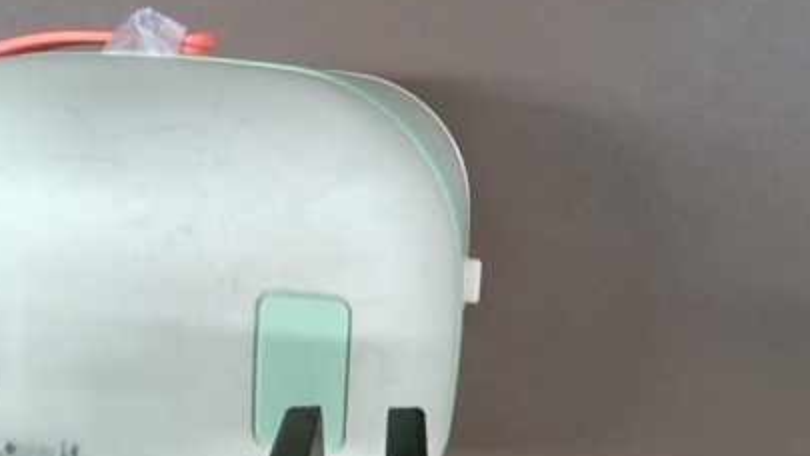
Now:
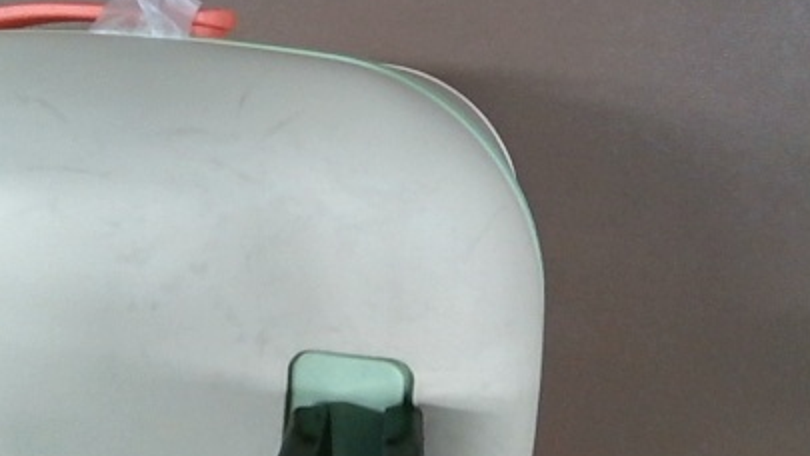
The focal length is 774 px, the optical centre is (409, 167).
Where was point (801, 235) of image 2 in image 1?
[719, 212]
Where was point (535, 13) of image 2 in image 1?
[483, 25]
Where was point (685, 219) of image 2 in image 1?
[618, 200]
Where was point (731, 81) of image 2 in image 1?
[653, 79]
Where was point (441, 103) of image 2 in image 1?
[375, 100]
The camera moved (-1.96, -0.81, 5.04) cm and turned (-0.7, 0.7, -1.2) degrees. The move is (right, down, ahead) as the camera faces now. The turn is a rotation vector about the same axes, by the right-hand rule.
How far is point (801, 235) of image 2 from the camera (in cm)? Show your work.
Match in image 1: (719, 212)
Lens distortion: small
Corrected for the turn = (719, 212) rotated by (0.7, -0.7, 1.2) degrees = (707, 209)
Parallax in x = 707 - 801 = -94 px
Pixels from centre = 707 - 409 = 298 px
Depth = (focal length × move right - pixels from centre × move ahead) / parallax = (774 × (-1.96) - 298 × 5.04) / (-94) = (-1517.04 - 1501.92) / (-94) = -3018.96 / (-94) = 32.1 cm
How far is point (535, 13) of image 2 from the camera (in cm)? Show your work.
Match in image 1: (483, 25)
Lens distortion: small
Corrected for the turn = (483, 25) rotated by (0.7, -0.7, 1.2) degrees = (477, 17)
Parallax in x = 477 - 535 = -58 px
Pixels from centre = 477 - 409 = 68 px
Depth = (focal length × move right - pixels from centre × move ahead) / parallax = (774 × (-1.96) - 68 × 5.04) / (-58) = (-1517.04 - 342.72) / (-58) = -1859.76 / (-58) = 32.1 cm
